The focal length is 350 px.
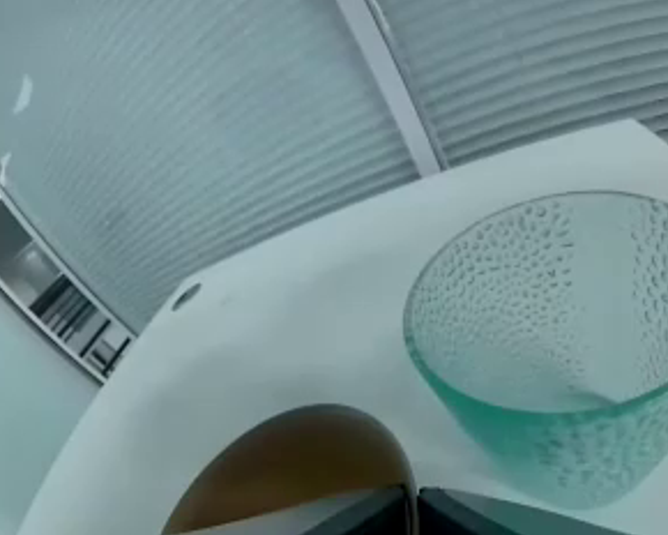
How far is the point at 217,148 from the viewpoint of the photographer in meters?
0.629

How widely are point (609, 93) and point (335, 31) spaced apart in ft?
1.252

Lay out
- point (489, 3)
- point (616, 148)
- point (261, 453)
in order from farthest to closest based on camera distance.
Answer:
point (489, 3), point (616, 148), point (261, 453)

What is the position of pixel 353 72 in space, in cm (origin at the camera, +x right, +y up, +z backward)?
(1.9, 28.0, -47.8)

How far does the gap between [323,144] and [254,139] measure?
0.125 meters

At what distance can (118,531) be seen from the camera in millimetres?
237

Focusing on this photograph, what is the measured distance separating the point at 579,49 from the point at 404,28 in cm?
22.9

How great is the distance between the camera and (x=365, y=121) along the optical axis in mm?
515

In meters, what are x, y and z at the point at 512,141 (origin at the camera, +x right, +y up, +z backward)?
(0.248, 0.188, -0.449)

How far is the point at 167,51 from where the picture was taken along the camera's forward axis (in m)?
0.541

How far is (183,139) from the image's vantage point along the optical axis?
0.638 metres

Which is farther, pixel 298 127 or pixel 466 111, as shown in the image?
pixel 298 127

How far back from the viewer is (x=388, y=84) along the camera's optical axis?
0.449 m

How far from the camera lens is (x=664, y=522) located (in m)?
0.068

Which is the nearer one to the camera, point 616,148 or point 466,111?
point 616,148

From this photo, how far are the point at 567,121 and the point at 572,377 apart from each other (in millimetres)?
429

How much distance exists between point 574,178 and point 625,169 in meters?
0.047

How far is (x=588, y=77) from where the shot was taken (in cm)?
35.7

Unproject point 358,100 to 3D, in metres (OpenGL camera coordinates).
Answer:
(0.029, 0.247, -0.500)

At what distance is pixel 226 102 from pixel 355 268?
40.6 cm

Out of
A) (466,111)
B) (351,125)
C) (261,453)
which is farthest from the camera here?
(351,125)

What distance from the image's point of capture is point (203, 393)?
0.328 meters

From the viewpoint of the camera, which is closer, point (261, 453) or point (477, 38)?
point (261, 453)
